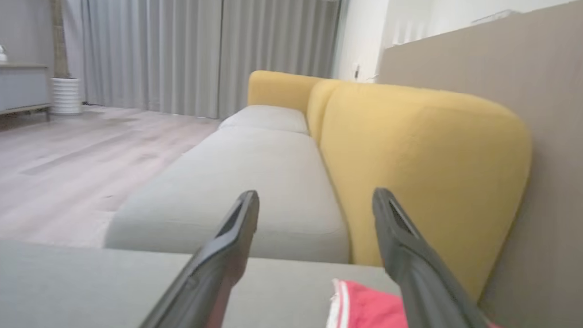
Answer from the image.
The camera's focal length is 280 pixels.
Point column 7, row 119 is at a depth of 103.7 inches.
Point column 35, row 165 is more remote from the camera than point column 580, row 285 by 49.7 inches.
Between point column 288, row 200 and point column 477, row 202, the object deeper in the scene is point column 288, row 200.
